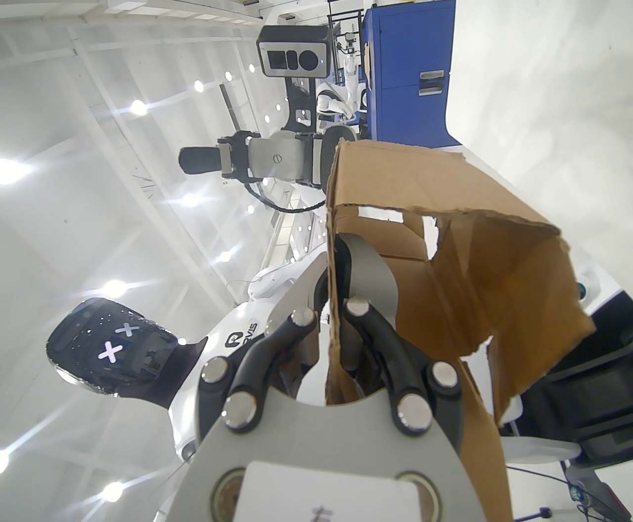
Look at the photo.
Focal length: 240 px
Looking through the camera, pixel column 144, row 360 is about 43.7 cm away.
